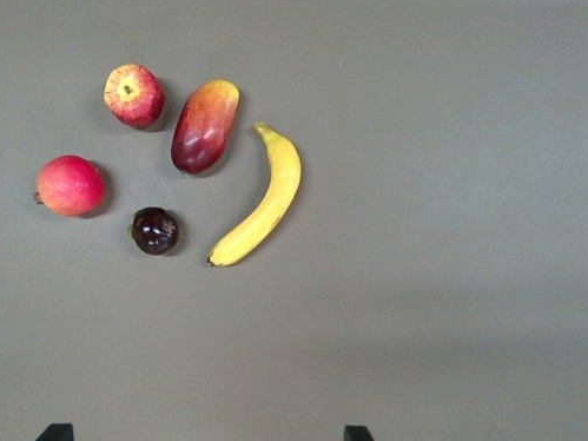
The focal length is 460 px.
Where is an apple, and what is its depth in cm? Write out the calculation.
Position in the image: (136, 94)
Opposite edges: (111, 73), (157, 118)
Span in the image = √((157 - 111)² + (118 - 73)²) = 64 px
Actual span ≈ 7.2 cm
Depth = focal length · actual span / span in the image = 460 · 7.2 / 64 = 51.8 cm
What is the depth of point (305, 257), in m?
0.607
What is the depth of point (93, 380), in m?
0.639
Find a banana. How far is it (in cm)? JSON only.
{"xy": [278, 195], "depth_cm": 56.2}
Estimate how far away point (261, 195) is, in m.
0.603
